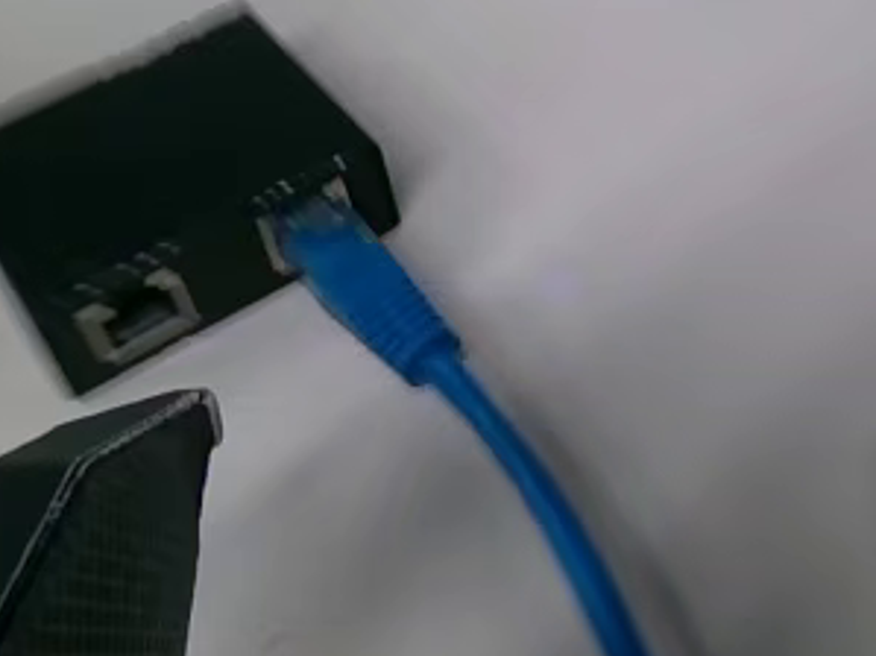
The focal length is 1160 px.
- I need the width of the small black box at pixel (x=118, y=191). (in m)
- 0.051 m
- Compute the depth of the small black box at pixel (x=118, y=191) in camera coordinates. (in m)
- 0.158 m
